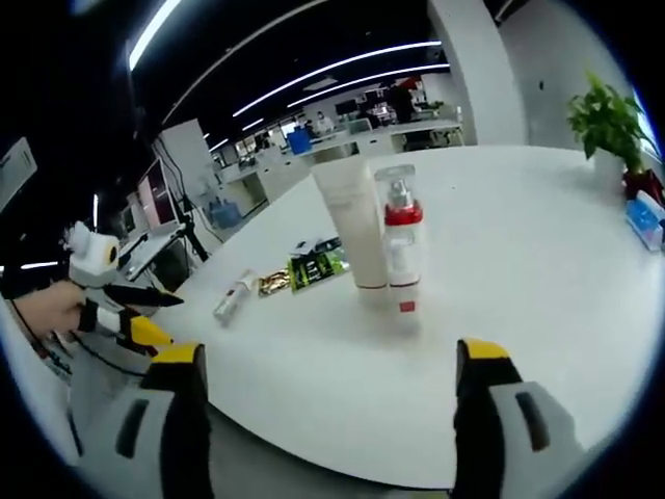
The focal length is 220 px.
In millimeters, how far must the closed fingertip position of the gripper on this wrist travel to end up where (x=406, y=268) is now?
80

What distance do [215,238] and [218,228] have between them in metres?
1.646

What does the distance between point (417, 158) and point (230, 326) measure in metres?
0.907

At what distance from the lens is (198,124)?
3703mm

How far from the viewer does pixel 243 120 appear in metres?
4.670

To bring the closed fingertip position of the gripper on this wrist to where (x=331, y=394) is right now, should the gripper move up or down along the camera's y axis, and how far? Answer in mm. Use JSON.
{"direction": "down", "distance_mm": 95}

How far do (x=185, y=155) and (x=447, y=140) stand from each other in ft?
16.646

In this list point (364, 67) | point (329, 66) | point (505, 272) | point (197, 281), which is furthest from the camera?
point (364, 67)

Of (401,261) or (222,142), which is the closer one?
(401,261)

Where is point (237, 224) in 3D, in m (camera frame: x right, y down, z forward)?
(-1.594, -0.416, 3.469)

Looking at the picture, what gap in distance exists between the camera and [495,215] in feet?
1.104

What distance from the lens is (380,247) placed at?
0.232m

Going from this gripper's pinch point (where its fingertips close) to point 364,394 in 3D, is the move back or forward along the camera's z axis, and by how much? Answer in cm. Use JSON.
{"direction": "forward", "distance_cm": 5.1}

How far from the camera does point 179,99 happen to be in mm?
2439

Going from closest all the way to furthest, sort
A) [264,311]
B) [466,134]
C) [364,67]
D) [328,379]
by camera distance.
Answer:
[328,379] < [264,311] < [466,134] < [364,67]

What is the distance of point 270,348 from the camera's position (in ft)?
0.867

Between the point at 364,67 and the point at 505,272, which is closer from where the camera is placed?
the point at 505,272

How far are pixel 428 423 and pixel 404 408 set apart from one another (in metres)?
0.029

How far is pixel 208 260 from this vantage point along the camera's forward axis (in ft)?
2.006

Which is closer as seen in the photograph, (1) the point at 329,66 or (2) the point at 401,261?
(2) the point at 401,261

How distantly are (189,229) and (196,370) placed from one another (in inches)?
30.96

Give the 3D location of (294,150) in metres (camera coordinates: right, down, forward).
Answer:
(-0.503, -1.356, 2.772)

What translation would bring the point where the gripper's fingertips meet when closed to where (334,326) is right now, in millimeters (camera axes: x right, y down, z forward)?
(-7, 45, 140)

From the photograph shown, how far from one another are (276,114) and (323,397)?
617.1 centimetres

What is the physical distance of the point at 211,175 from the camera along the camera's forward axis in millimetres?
3481

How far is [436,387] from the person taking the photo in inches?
6.21

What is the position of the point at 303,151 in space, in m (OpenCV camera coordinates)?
(-0.374, -1.340, 2.787)
